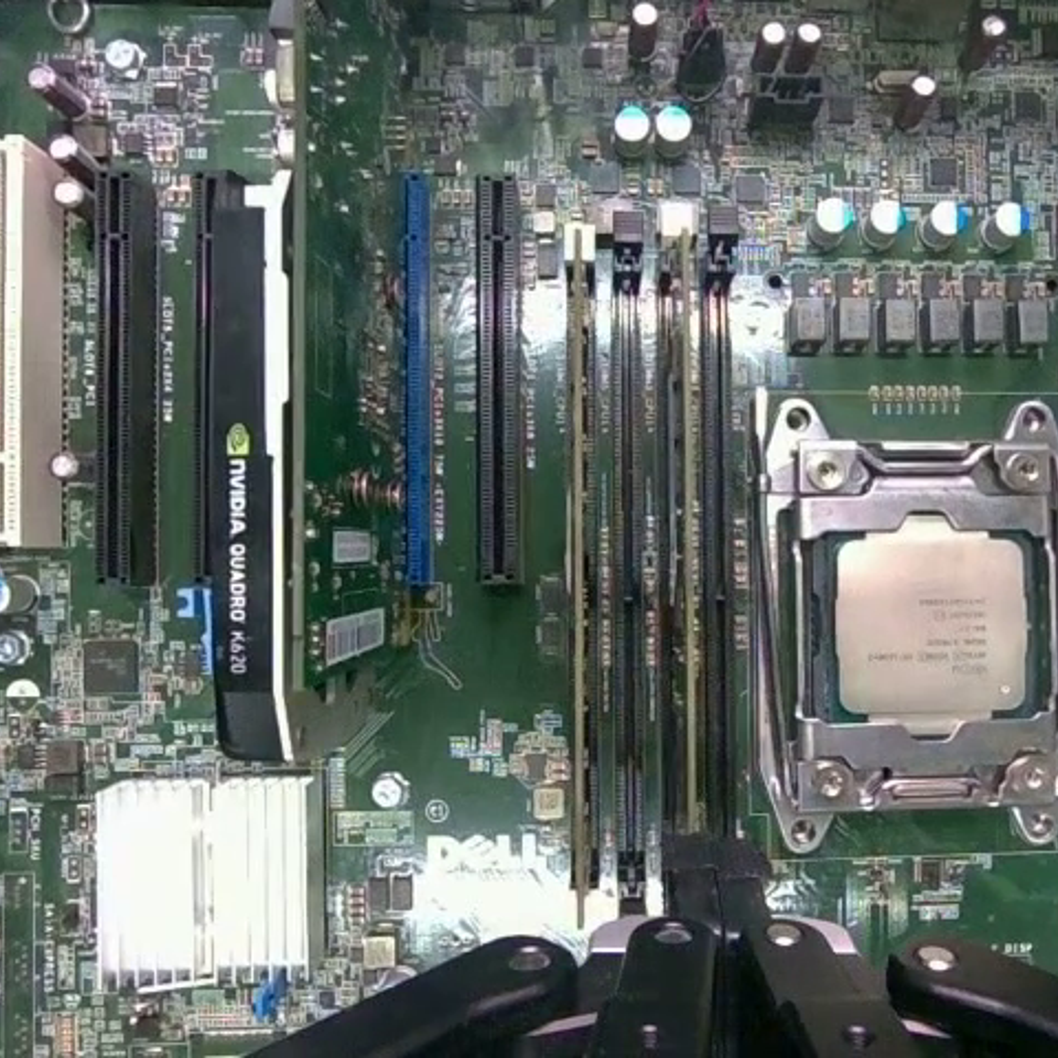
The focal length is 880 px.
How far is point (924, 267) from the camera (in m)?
0.204
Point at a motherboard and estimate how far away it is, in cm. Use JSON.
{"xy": [503, 728], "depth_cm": 19.7}
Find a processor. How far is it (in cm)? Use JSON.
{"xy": [933, 627], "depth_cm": 19.5}
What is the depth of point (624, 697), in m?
0.196
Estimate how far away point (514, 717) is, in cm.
19.7
